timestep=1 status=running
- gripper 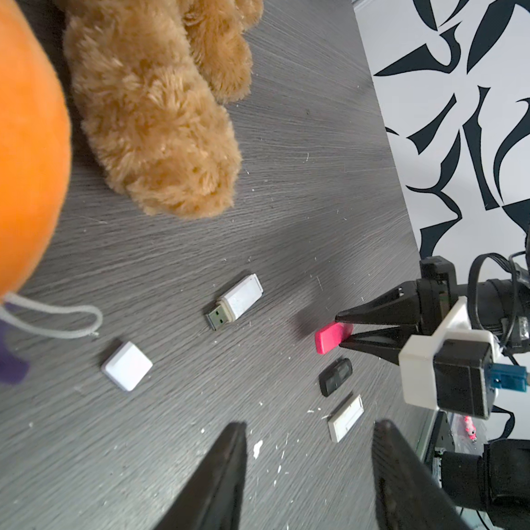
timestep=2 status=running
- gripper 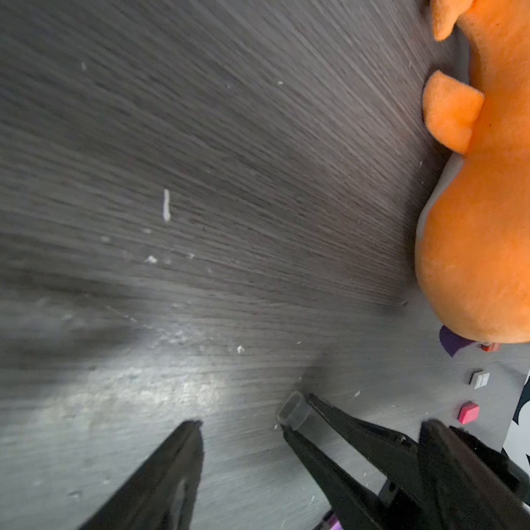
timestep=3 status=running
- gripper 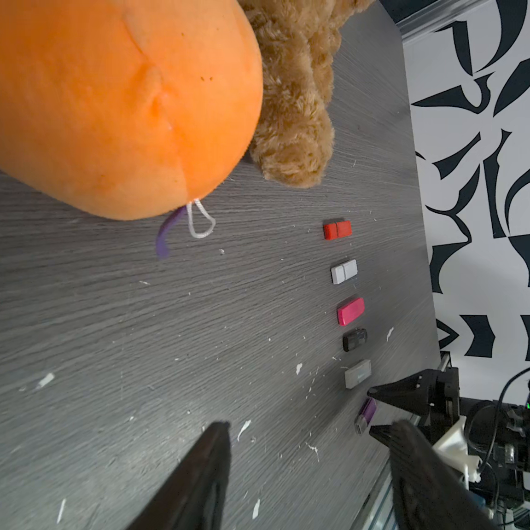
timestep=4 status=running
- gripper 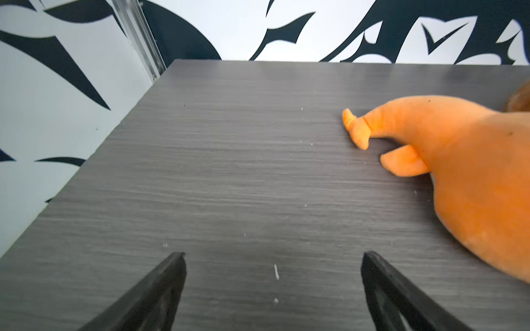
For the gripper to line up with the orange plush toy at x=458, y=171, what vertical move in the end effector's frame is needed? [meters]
0.012 meters up
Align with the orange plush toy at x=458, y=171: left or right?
right
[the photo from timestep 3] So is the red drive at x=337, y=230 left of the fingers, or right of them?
right
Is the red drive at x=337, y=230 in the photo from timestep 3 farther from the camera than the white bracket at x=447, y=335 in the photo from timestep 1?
yes
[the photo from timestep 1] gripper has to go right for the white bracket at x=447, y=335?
yes
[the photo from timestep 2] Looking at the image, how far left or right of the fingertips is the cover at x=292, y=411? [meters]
0.007 meters to the left
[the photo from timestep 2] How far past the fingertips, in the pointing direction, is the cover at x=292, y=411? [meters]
0.059 meters
